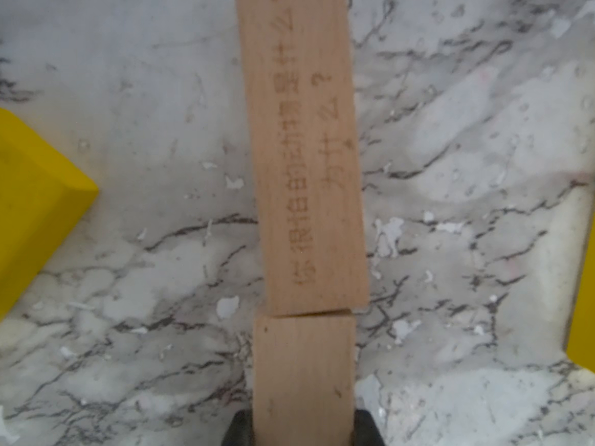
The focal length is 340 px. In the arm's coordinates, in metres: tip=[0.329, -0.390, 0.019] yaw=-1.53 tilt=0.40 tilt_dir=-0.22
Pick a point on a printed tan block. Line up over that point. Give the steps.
Printed tan block: at (301, 131)
Going straight down, the gripper lands at: (295, 425)
Gap right in the image ≈ 0.000 m
Gap up in the image ≈ 0.071 m
Image right, in the arm's axes = (cos(yaw), sin(yaw)) = (cos(-1.53), sin(-1.53)) = (0.041, -0.999)
Image up, in the arm's axes = (-sin(yaw), cos(yaw)) = (0.999, 0.041)
Move = gap right × image right + gap up × image up = 0.000 × (0.041, -0.999) + 0.071 × (0.999, 0.041) = (0.071, 0.003) m
New position = tip + move = (0.329, -0.390) + (0.071, 0.003) = (0.400, -0.387) m
Distance to move = √(0.071² + 0.003²) = 0.071 m
Lined up already (within 0.02 m)? 0.071 ≥ 0.02, so no
